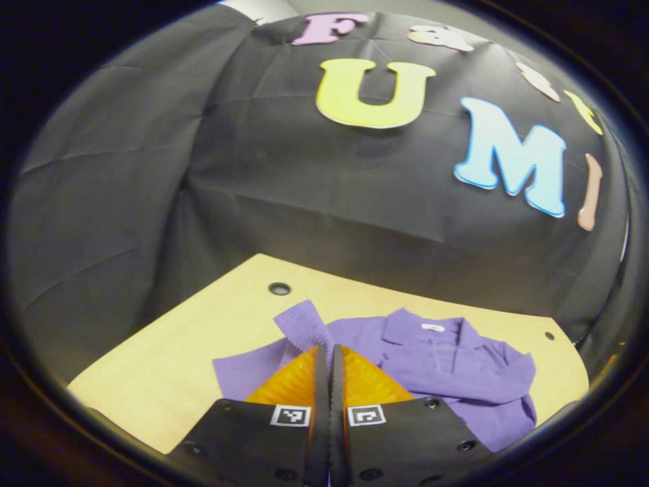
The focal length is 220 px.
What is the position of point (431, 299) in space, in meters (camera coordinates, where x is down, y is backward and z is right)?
(0.199, -0.594, 0.334)

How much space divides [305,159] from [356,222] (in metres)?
0.261

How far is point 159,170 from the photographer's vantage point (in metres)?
0.627

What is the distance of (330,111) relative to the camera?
549 mm

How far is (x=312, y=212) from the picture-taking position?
24.95 inches

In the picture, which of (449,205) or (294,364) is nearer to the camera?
(294,364)

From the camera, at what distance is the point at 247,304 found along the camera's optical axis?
450 millimetres

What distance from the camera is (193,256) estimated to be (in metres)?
0.865

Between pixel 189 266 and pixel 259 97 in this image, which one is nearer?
pixel 259 97

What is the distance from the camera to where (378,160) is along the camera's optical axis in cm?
53.9

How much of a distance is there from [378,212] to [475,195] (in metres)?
0.288

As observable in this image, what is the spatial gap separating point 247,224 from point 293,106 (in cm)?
48.9

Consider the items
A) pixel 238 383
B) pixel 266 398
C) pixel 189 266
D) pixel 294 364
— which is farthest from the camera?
pixel 189 266

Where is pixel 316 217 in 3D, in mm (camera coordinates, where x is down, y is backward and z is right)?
(-88, -634, -25)

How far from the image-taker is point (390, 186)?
0.547m

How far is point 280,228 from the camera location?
2.241 feet

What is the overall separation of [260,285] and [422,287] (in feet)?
1.565

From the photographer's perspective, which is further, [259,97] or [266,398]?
[259,97]

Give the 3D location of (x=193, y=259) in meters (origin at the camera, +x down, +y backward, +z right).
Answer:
(0.080, -0.872, -0.608)

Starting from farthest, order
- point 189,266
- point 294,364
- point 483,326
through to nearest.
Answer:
1. point 189,266
2. point 483,326
3. point 294,364

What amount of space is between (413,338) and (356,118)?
0.679 meters

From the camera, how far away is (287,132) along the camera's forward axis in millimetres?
593

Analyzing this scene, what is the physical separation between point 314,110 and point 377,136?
22.4cm
